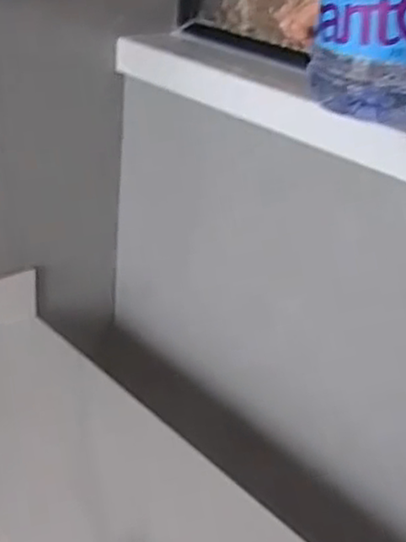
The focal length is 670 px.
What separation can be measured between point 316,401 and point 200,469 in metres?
0.15

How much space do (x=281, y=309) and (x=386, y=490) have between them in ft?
0.64

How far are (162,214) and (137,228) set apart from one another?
0.05 metres

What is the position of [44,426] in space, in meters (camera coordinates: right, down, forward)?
(-0.147, 0.144, 0.632)

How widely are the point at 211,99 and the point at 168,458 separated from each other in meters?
0.33

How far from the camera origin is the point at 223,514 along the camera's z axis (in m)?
0.55

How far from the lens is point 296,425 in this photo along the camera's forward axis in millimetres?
702

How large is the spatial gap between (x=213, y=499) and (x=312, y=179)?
11.45 inches

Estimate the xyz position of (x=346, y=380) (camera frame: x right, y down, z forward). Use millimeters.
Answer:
(138, 104, 645)

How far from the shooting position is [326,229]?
61.7 cm

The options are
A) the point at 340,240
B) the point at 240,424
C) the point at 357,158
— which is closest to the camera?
the point at 357,158

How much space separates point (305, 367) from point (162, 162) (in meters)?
0.27

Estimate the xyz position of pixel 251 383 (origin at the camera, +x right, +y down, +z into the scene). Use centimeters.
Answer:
(5.4, 12.4, 74.2)

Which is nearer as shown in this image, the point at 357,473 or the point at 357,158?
the point at 357,158

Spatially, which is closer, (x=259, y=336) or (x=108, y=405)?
(x=108, y=405)

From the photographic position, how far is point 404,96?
1.702ft

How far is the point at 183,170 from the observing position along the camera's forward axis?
72.3cm

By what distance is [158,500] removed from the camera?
0.56 m

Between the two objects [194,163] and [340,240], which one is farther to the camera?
[194,163]

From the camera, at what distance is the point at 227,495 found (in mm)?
564

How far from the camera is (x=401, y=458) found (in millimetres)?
617

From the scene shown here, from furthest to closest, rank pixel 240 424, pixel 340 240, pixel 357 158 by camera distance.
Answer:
pixel 240 424 → pixel 340 240 → pixel 357 158

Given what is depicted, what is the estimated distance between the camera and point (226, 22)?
713 mm
